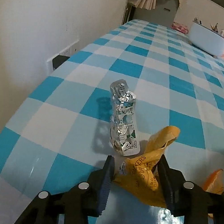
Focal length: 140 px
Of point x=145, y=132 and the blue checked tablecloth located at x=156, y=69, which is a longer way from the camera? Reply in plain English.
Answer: The blue checked tablecloth located at x=156, y=69 is the more distant one.
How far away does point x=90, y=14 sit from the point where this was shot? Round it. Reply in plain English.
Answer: Approximately 62 centimetres.
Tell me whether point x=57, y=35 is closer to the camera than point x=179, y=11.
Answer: Yes
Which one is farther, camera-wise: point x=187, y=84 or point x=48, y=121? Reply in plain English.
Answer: It's point x=187, y=84.
